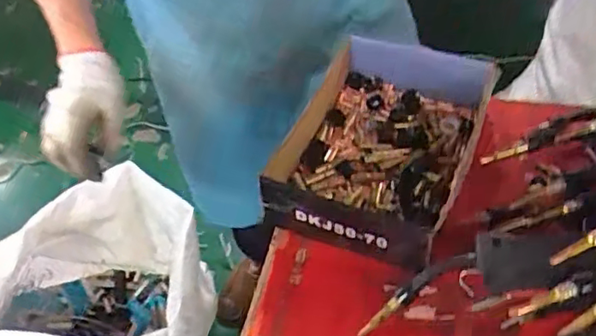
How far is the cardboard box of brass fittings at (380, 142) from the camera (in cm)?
65.9
